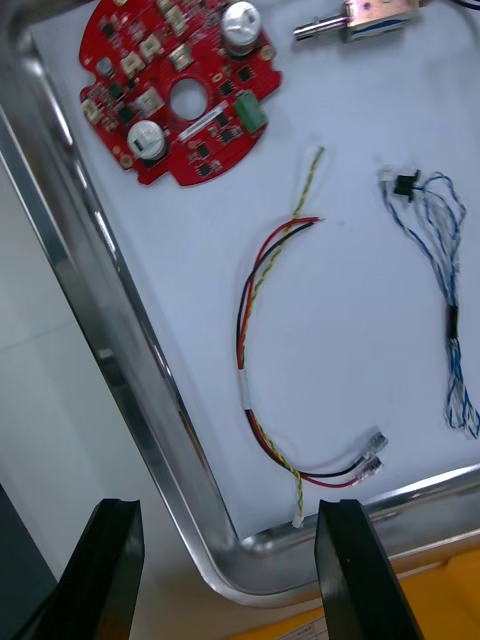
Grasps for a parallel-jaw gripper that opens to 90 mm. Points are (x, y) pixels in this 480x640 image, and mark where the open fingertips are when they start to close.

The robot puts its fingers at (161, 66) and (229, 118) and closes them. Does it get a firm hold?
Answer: No

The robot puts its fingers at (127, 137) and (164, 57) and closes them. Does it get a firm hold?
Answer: No

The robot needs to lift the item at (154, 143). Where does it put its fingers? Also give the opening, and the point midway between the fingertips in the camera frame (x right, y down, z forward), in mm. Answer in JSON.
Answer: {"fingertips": [[130, 178], [170, 105]], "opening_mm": 38, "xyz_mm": [-39, -85, 188]}

